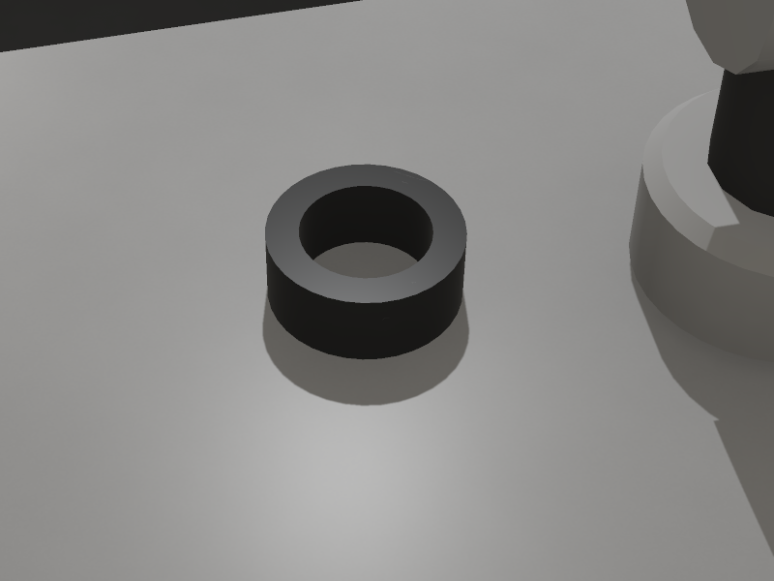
### What is the depth value of the spot at pixel <95, 351> (centimetres)?
40.0

### Range to the spot at pixel <660, 144> (centimetres)?
40.4

### Tell me how far into the scene the spot at pixel <763, 106> sits, measured from the camera. (in centimetres)
36.9

### Based on this photo, what's the distance between the spot at pixel <763, 106> and the spot at pixel <426, 228> (centimetres)?
8.8

